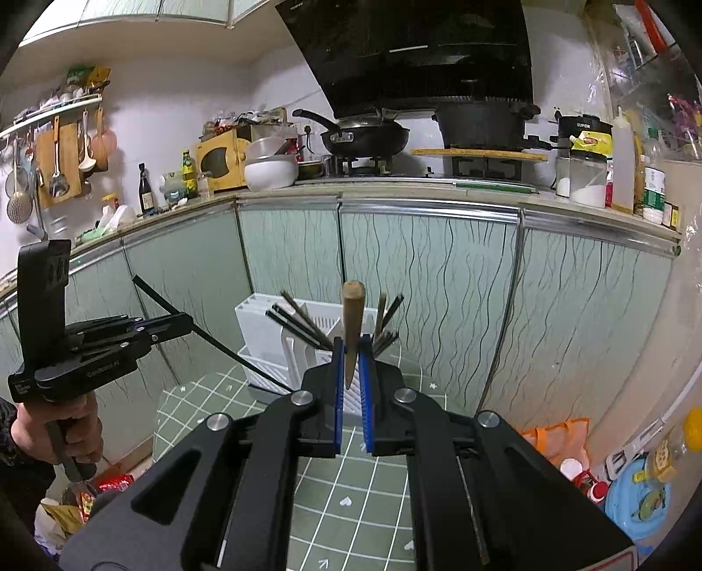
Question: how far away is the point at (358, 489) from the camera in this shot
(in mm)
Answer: About 289 mm.

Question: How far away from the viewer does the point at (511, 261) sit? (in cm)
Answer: The point at (511, 261) sits about 49.9 cm away.

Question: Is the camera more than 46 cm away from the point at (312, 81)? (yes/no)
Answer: Yes

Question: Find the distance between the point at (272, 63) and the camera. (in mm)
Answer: I'd say 1191 mm.

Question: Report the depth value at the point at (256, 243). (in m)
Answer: About 0.920 m.

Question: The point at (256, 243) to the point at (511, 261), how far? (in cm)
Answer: I'd say 80.2 cm.

